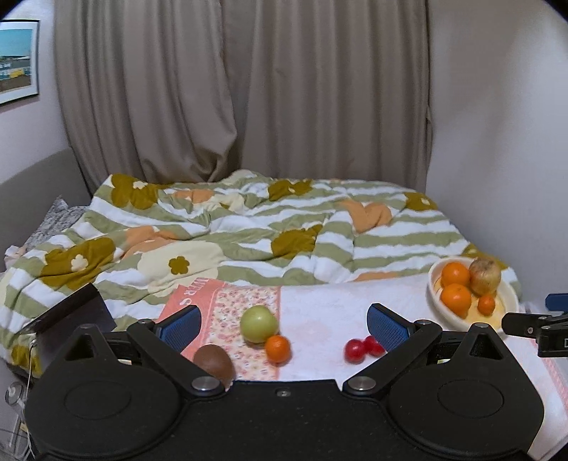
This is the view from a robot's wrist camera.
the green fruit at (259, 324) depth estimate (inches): 13.5
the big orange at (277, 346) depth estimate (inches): 12.7
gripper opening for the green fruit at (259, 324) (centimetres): 5.1
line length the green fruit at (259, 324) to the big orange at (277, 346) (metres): 0.040
